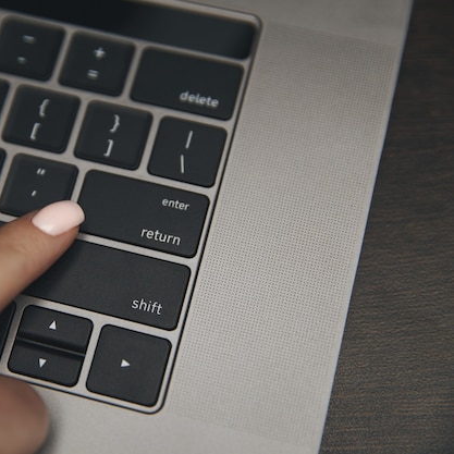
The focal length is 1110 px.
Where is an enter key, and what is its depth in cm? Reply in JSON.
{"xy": [143, 213], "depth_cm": 24.0}
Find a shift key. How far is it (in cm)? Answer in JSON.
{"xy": [115, 284], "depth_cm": 23.5}
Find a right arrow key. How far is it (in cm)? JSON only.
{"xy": [129, 366], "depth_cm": 23.1}
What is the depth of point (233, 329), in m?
0.233
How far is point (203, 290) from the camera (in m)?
0.235
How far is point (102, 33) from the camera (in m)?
0.253
